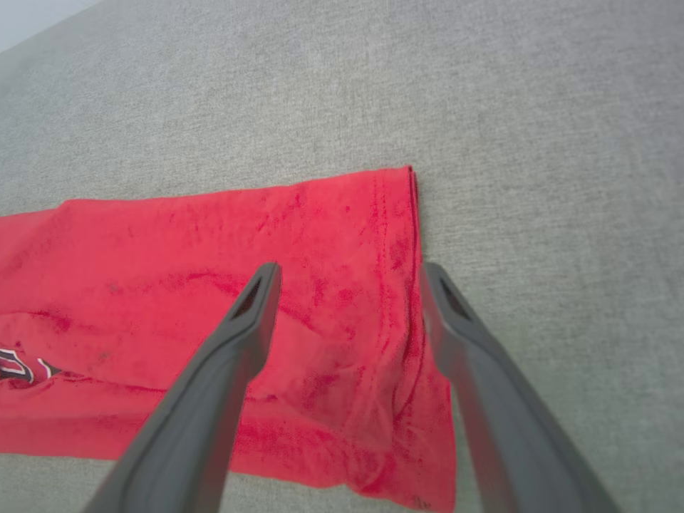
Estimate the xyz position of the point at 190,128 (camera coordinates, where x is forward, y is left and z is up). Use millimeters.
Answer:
(224, 98, 83)

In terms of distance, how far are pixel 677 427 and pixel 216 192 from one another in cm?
23.0

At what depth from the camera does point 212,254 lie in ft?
0.585

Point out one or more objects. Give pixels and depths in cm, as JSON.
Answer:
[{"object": "wrinkled red cloth", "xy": [210, 284], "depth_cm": 17.7}]

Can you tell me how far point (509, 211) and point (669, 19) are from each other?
0.131 meters

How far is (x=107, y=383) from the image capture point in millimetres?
181

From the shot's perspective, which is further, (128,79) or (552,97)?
(128,79)

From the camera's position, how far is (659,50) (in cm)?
15.6

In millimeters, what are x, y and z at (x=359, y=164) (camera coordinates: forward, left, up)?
(179, -9, 47)

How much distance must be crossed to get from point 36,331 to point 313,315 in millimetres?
165

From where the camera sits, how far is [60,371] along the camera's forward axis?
0.631 ft

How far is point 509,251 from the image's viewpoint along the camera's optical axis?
14.8 cm

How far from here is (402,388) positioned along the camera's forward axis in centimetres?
14.3

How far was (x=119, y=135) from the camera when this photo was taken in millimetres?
246

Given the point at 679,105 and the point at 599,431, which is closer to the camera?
the point at 599,431

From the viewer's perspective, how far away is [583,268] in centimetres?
13.9

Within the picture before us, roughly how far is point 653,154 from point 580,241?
0.165 ft
